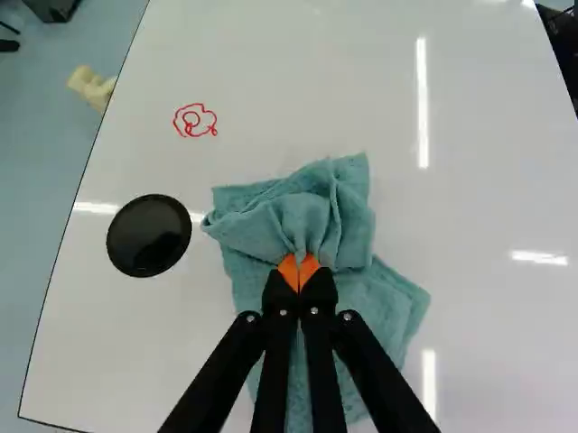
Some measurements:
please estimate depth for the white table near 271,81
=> 27.3 cm.
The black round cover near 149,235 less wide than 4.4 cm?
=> No.
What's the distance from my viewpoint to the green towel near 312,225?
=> 16.5 cm.
